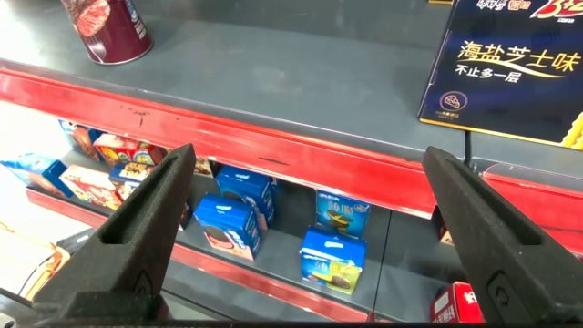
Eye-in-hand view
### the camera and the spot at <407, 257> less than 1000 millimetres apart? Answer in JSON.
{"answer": true}

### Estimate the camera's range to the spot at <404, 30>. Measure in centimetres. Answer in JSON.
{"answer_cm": 33.3}

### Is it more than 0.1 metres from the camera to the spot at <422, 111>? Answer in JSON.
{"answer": true}

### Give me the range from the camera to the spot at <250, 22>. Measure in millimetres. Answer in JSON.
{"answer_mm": 368}

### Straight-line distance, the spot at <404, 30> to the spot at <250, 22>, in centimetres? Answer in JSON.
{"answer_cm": 18.3}

